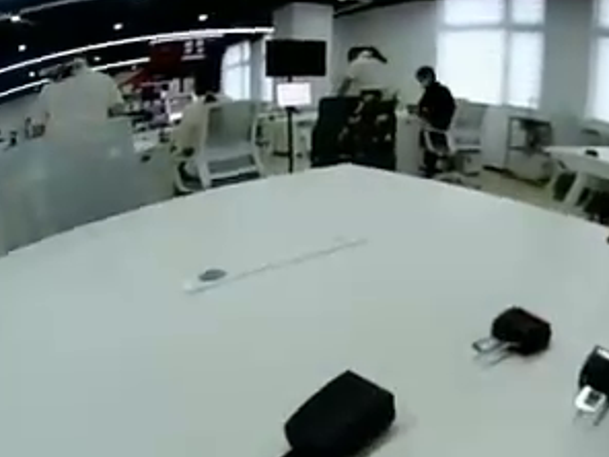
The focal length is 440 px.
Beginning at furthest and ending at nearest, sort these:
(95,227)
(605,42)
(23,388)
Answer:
(605,42) → (95,227) → (23,388)

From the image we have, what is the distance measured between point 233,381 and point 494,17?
532.4cm

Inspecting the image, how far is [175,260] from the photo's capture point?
2.365 ft

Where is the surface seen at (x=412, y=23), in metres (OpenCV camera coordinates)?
(1.322, -2.864, 5.384)

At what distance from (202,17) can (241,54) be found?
34.30 inches

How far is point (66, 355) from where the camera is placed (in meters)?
0.45

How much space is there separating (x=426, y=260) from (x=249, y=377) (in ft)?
1.19

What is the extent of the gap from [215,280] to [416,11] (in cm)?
581.3

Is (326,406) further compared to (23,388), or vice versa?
(23,388)

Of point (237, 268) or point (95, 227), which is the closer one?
point (237, 268)

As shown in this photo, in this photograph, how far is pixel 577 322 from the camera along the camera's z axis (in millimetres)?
430

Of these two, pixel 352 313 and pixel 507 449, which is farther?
pixel 352 313

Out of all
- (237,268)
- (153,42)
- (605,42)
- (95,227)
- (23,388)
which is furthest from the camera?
(153,42)

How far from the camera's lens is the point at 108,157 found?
1165 mm

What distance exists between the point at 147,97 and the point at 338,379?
646.0cm

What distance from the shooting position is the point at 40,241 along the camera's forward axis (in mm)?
963

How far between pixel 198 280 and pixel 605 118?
4.42 metres

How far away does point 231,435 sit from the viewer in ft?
1.03

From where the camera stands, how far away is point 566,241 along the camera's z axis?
0.70 meters

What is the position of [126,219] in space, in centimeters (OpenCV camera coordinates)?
(-46.3, -3.9, 106.5)

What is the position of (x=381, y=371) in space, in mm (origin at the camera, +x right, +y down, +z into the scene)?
(70, 131, 380)

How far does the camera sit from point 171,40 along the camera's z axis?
6.00 m

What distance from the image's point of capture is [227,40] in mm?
6261
